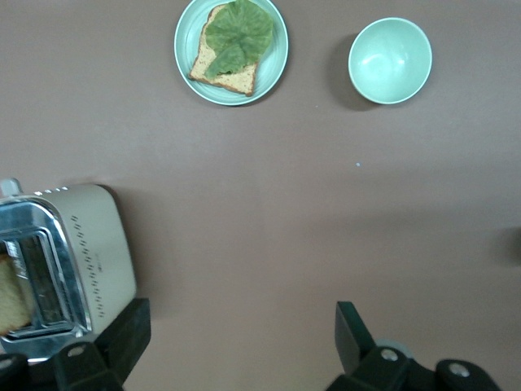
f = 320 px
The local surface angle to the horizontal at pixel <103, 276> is 90°.
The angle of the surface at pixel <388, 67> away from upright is 83°.
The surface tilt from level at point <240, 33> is 6°.
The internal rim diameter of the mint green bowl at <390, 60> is 12.4 cm.
